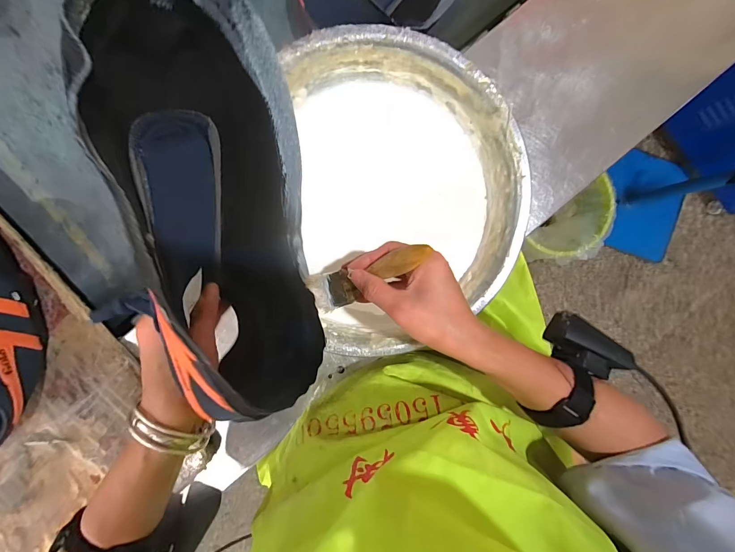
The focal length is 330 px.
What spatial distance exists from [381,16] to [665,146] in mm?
1245

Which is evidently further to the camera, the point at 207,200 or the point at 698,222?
the point at 698,222

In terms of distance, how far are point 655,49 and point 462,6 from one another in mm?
287

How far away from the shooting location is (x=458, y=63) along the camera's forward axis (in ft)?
1.13

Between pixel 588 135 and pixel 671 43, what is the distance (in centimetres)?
20.1

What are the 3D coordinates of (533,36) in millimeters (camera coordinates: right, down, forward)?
(219, -316, 440)

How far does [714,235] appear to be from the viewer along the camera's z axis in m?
1.15

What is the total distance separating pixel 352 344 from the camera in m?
0.36

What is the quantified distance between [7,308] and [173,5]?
1.368 ft

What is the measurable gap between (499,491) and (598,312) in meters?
1.19

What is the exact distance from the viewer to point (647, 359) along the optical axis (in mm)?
1124

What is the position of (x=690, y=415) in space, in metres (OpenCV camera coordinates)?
(1.085, 0.467, 1.124)

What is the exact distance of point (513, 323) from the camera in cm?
43.3

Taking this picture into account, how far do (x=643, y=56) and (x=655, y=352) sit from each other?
1.05 metres

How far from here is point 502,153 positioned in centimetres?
36.5

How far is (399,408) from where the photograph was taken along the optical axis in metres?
0.34

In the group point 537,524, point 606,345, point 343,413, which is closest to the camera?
point 537,524

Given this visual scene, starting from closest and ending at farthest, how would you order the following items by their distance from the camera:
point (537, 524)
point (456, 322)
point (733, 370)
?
point (537, 524) → point (456, 322) → point (733, 370)

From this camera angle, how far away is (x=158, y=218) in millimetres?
184

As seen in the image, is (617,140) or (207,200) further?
(617,140)

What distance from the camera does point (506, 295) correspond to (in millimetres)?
444

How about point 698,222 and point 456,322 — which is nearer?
point 456,322

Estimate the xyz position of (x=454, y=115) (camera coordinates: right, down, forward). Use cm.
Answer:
(10.2, -18.9, 39.5)
